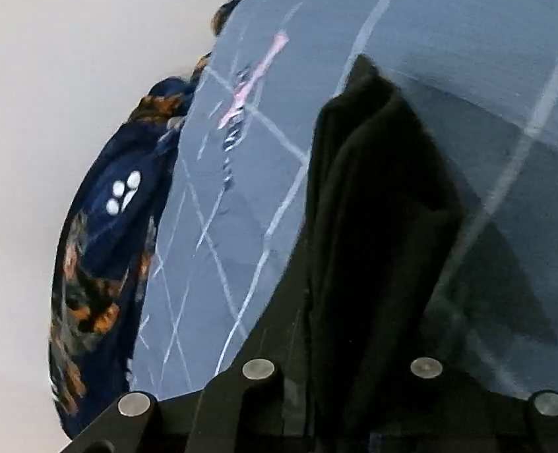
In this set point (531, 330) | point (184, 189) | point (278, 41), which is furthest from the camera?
point (184, 189)

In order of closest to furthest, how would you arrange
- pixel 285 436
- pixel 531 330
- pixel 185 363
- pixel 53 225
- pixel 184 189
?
1. pixel 285 436
2. pixel 531 330
3. pixel 185 363
4. pixel 184 189
5. pixel 53 225

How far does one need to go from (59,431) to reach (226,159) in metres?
1.013

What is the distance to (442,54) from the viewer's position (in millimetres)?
151

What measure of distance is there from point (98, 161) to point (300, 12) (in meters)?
0.482

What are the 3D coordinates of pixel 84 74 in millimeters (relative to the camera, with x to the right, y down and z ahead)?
(-340, -246, 603)

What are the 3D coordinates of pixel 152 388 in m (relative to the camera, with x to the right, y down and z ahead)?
(-0.174, 0.217, 0.497)

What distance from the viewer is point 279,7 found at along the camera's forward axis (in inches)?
13.48

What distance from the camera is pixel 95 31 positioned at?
579 mm

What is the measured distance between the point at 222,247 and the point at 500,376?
25.8 centimetres

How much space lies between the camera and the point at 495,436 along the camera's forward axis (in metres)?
0.057

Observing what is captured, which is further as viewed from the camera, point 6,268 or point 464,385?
point 6,268

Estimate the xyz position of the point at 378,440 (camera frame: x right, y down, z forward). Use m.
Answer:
(0.017, 0.040, 0.067)

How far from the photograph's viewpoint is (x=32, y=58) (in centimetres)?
56.1

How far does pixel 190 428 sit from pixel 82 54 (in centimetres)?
68.7

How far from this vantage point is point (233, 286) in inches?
11.80

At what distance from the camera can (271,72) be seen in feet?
1.043

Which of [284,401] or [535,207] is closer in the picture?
[284,401]

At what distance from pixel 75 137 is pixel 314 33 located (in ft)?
1.776

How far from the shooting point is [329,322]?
0.244ft

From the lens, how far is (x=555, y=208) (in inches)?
3.89

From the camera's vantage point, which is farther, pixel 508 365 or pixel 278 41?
pixel 278 41

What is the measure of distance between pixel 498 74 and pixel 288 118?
0.164m
